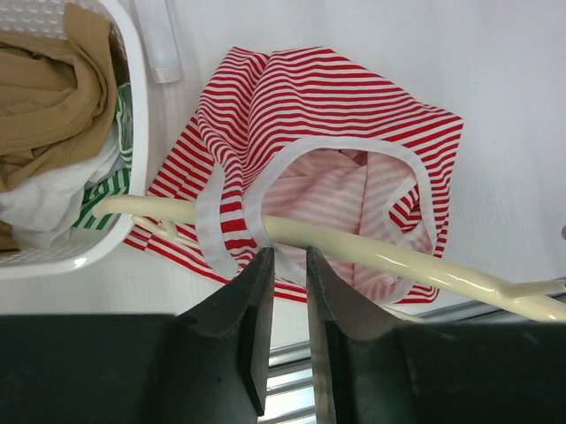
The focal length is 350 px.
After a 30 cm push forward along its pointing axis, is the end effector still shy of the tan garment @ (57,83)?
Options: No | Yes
No
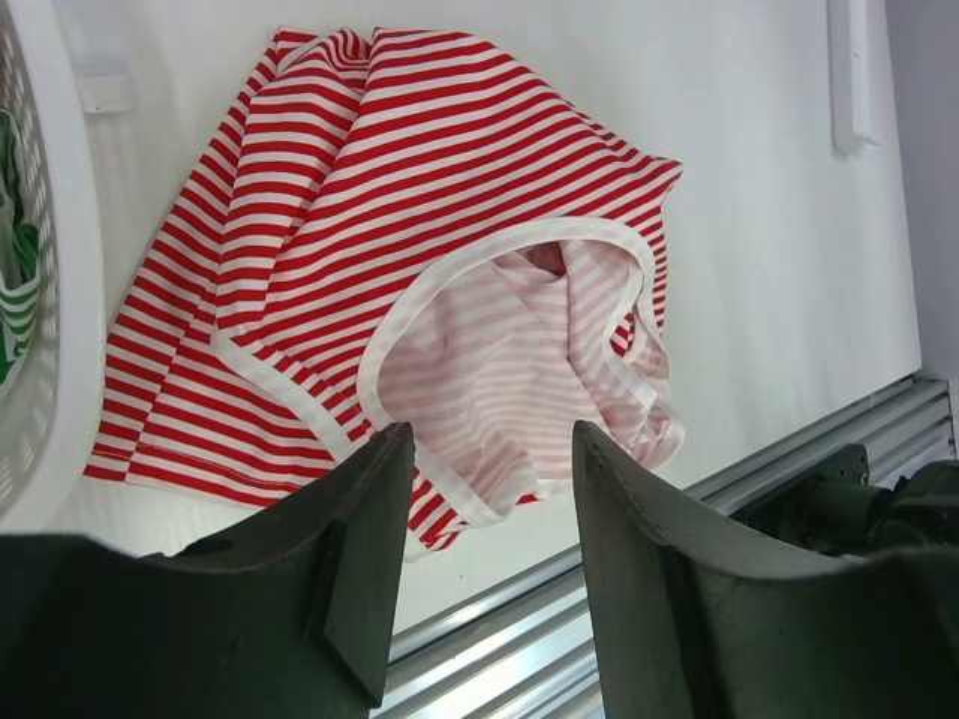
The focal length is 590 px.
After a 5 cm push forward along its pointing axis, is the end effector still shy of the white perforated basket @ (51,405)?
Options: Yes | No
No
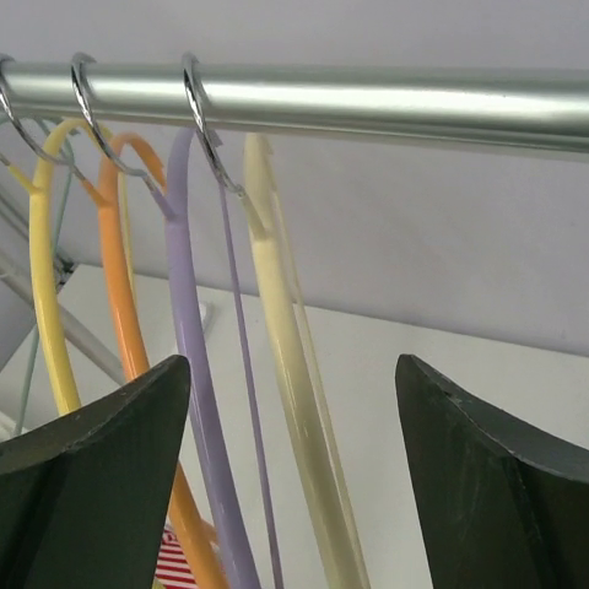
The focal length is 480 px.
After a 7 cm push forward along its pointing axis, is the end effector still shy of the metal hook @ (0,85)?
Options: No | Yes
Yes
